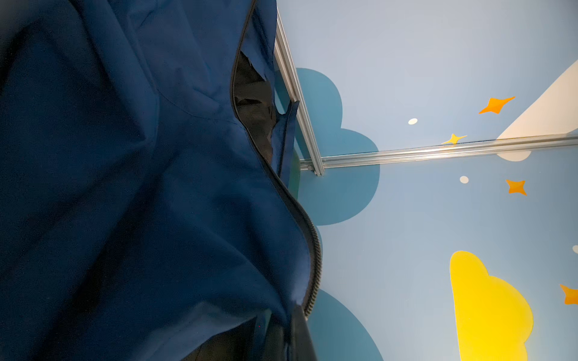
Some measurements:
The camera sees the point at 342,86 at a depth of 0.539 metres.
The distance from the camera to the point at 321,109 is 0.620 metres.
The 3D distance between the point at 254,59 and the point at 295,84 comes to 0.145 metres.
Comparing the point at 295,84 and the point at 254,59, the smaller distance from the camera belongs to the point at 254,59.
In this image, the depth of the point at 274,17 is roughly 0.358 metres.
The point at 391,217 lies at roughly 0.703 metres from the camera.
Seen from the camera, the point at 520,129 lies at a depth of 0.590 metres.
